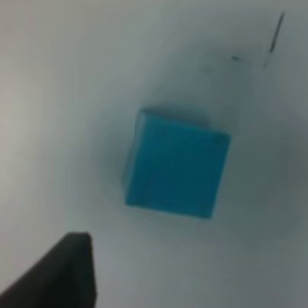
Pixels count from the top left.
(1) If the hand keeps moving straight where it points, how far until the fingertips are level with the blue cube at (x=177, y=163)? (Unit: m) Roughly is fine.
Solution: 0.08 m
